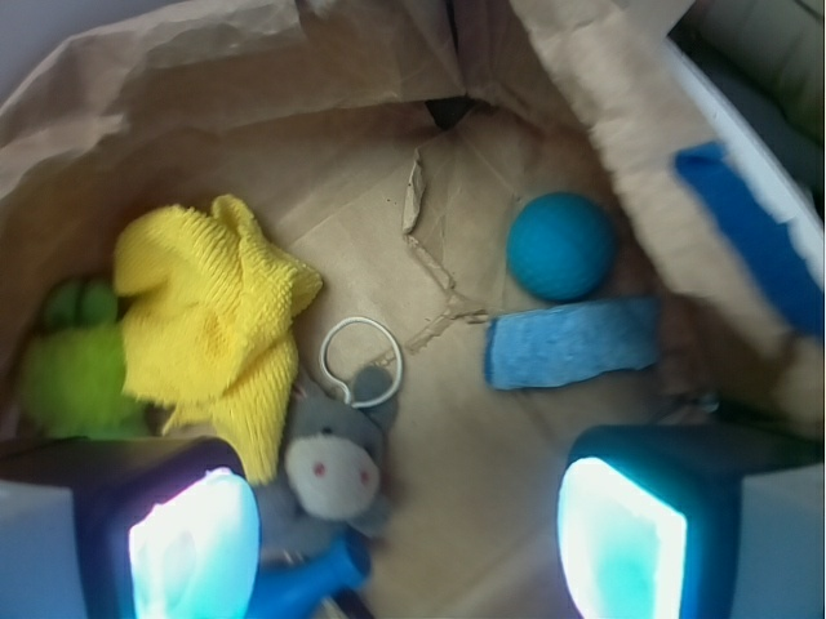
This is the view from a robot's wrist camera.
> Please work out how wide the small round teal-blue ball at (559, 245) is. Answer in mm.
About 40 millimetres.
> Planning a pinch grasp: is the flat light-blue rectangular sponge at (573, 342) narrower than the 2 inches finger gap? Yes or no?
Yes.
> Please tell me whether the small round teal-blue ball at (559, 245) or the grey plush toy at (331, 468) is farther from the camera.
The small round teal-blue ball is further away.
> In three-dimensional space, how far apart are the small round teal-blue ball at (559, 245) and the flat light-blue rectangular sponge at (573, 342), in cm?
I'd say 3.5 centimetres.
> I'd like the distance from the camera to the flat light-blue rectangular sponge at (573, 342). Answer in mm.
Close to 150 millimetres.
